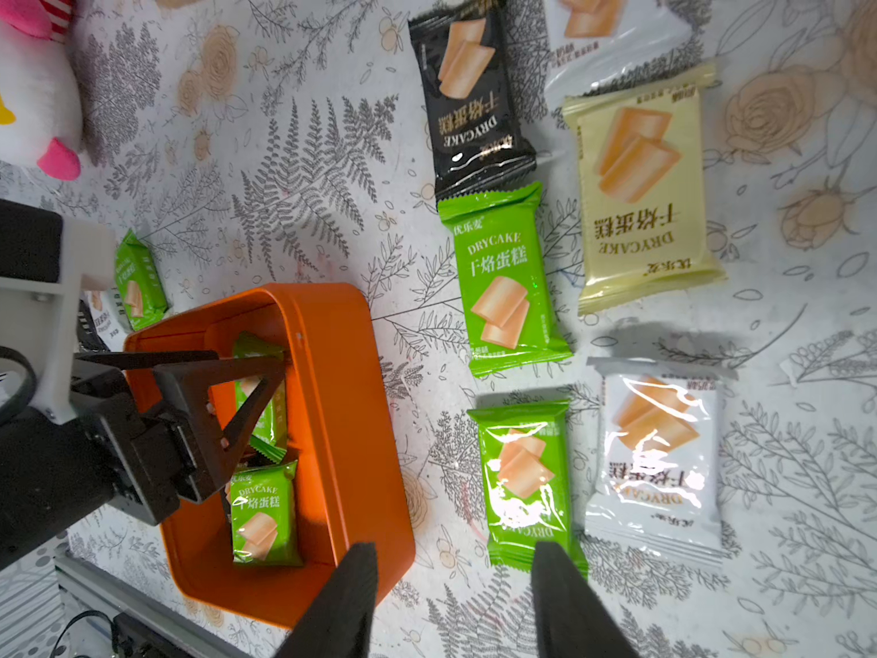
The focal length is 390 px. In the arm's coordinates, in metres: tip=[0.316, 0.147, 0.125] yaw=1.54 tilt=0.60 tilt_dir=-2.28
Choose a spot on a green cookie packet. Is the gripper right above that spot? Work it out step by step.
Green cookie packet: at (514, 337)
Going straight down, the gripper lands at: (552, 442)
Offset right in the image ≈ -0.019 m
Offset up in the image ≈ 0.044 m
Image right, in the arm's axes = (cos(yaw), sin(yaw)) = (cos(1.54), sin(1.54)) = (0.031, 1.000)
Image up, in the arm's axes = (-sin(yaw), cos(yaw)) = (-1.000, 0.031)
Move = offset right * image right + offset up * image up = -0.019 * (0.031, 1.000) + 0.044 * (-1.000, 0.031) = (-0.045, -0.018) m
Target = tip + move = (0.316, 0.147) + (-0.045, -0.018) = (0.271, 0.129) m
Distance to move = sqrt((-0.045)^2 + (-0.018)^2) = 0.048 m
Lined up (within 0.02 m)? 0.048 >= 0.02, so no
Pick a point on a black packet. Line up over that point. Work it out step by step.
Black packet: at (484, 153)
Going straight down, the gripper lands at: (552, 442)
Offset right in the image ≈ -0.033 m
Offset up in the image ≈ 0.123 m
Image right, in the arm's axes = (cos(yaw), sin(yaw)) = (cos(1.54), sin(1.54)) = (0.031, 1.000)
Image up, in the arm's axes = (-sin(yaw), cos(yaw)) = (-1.000, 0.031)
Move = offset right * image right + offset up * image up = -0.033 * (0.031, 1.000) + 0.123 * (-1.000, 0.031) = (-0.124, -0.029) m
Target = tip + move = (0.316, 0.147) + (-0.124, -0.029) = (0.192, 0.118) m
Distance to move = sqrt((-0.124)^2 + (-0.029)^2) = 0.127 m
Already lined up (within 0.02 m)? 0.127 >= 0.02, so no
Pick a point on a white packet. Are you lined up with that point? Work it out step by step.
White packet: at (610, 36)
Going straight down, the gripper lands at: (552, 442)
Offset right in the image ≈ 0.019 m
Offset up in the image ≈ 0.154 m
Image right, in the arm's axes = (cos(yaw), sin(yaw)) = (cos(1.54), sin(1.54)) = (0.031, 1.000)
Image up, in the arm's axes = (-sin(yaw), cos(yaw)) = (-1.000, 0.031)
Move = offset right * image right + offset up * image up = 0.019 * (0.031, 1.000) + 0.154 * (-1.000, 0.031) = (-0.153, 0.024) m
Target = tip + move = (0.316, 0.147) + (-0.153, 0.024) = (0.163, 0.171) m
Distance to move = sqrt((-0.153)^2 + 0.024^2) = 0.155 m
Lined up (within 0.02 m)? 0.155 >= 0.02, so no
